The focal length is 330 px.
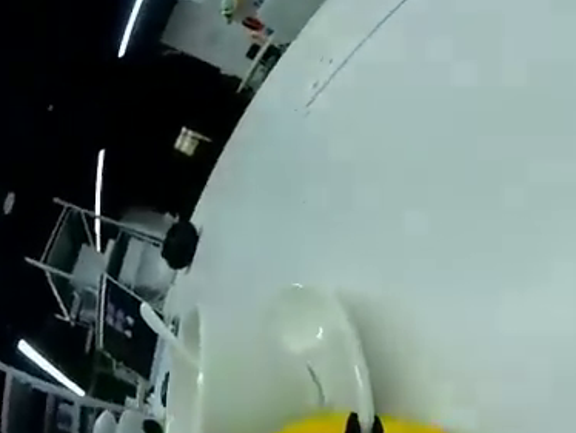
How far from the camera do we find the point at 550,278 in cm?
7.2

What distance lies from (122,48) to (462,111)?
463.5 centimetres

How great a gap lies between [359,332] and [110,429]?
25.9 centimetres

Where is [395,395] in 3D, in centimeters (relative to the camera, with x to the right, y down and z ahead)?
(4.0, 7.1, 10.9)

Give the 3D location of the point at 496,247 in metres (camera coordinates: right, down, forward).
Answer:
(0.071, 0.009, 0.095)

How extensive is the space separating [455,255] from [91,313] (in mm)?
3675

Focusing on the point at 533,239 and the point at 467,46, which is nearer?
the point at 533,239

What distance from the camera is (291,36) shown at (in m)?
0.92

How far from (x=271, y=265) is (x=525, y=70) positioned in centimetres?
24.0

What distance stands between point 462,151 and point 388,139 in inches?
2.55

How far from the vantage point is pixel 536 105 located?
9.6cm

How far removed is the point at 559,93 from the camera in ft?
0.28

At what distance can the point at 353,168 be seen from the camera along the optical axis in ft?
0.70

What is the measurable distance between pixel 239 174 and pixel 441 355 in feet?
1.88

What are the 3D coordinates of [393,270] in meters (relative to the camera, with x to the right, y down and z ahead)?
(0.048, 0.024, 0.141)

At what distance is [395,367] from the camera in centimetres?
11.5

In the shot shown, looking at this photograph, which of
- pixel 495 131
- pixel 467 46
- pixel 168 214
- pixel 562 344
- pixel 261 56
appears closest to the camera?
pixel 562 344

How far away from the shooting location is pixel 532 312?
73 mm

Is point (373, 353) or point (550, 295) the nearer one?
point (550, 295)

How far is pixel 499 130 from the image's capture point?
0.11 m

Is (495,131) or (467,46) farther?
(467,46)

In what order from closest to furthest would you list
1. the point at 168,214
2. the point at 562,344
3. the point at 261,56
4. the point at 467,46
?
the point at 562,344
the point at 467,46
the point at 261,56
the point at 168,214

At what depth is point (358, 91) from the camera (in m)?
0.26
